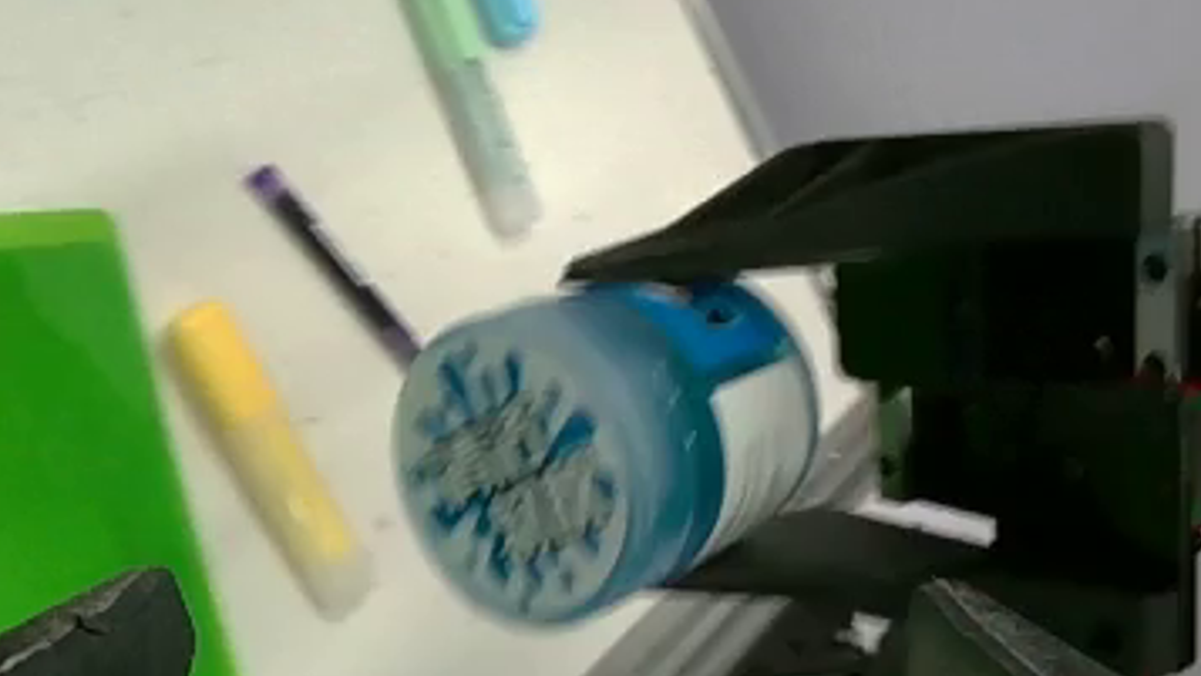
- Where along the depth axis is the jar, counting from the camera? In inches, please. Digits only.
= 9.6
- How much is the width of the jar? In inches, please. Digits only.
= 2.4
